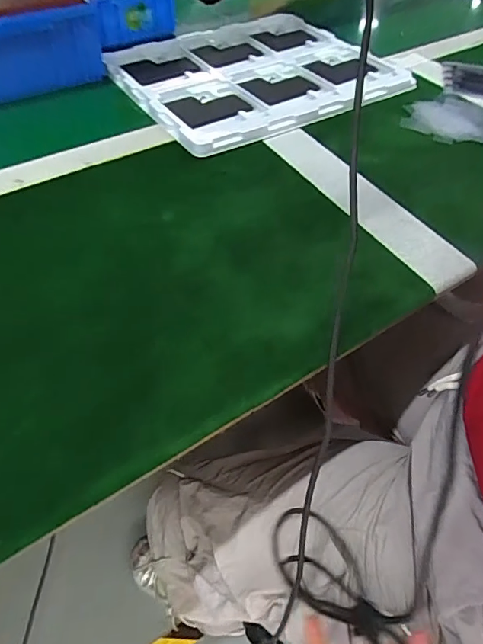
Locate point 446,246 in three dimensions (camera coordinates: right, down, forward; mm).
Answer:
(176, -65, 370)

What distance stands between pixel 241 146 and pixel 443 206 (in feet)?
0.698

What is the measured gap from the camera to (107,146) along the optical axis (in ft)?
1.498

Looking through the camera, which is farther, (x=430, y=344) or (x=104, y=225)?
(x=430, y=344)

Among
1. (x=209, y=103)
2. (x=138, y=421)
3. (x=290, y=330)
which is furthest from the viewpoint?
(x=209, y=103)

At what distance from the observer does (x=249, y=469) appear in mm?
508

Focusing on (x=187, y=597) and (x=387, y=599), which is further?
(x=187, y=597)

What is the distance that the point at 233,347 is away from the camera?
1.003 ft

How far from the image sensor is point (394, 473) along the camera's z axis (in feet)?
1.388

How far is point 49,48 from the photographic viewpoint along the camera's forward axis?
49.3 centimetres

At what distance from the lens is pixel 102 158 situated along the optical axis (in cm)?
44.4

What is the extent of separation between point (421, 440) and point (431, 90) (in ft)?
1.419

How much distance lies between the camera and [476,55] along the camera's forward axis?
621 mm

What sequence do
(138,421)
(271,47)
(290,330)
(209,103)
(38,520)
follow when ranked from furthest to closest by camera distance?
1. (271,47)
2. (209,103)
3. (290,330)
4. (138,421)
5. (38,520)

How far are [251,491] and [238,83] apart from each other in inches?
18.81

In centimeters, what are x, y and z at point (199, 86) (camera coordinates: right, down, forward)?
(-5.1, -28.8, 52.4)

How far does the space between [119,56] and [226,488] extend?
55.8 cm

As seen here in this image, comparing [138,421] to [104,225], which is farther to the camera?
[104,225]

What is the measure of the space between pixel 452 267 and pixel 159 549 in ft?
1.478

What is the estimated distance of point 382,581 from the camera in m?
0.360

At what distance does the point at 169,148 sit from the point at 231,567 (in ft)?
1.407

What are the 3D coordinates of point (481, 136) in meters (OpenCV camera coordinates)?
(0.268, -0.208, 0.475)

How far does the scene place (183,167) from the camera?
436 mm
